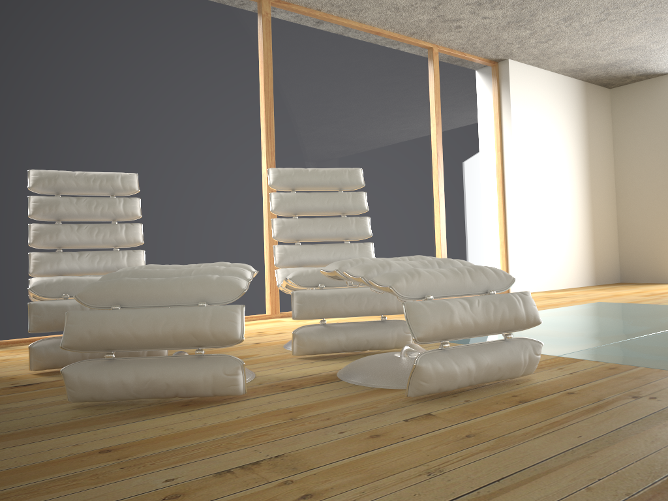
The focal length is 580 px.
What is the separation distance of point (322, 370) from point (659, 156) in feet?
20.3

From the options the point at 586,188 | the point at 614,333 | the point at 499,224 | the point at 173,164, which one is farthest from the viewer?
the point at 586,188

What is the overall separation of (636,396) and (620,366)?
18.4 inches

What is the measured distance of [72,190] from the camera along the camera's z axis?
3.17 meters

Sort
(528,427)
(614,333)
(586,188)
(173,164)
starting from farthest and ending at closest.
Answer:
(586,188)
(173,164)
(614,333)
(528,427)

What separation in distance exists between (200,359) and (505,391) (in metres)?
0.97

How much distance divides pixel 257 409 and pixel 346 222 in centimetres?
166

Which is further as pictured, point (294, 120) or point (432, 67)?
point (432, 67)

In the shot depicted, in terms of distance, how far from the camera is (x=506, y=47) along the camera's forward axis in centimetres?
572

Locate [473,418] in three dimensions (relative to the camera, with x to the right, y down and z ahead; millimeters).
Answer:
(372, 496, 1546)

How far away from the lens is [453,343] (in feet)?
9.31

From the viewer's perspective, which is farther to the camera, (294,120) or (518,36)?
(518,36)

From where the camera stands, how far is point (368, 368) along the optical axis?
6.77 ft

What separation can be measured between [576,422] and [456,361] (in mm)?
394

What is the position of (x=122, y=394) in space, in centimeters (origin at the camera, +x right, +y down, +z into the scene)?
(-65, 50, 179)

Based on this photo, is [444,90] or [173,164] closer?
[173,164]

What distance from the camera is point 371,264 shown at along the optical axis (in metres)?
2.01

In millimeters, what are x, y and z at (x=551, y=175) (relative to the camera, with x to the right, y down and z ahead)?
(2415, -644, 6418)

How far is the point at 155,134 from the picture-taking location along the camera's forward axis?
3.85 m

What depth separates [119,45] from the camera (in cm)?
374

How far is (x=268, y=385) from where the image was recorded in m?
2.03

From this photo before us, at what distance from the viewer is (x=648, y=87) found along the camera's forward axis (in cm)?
696

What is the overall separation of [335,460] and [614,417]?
30.2 inches
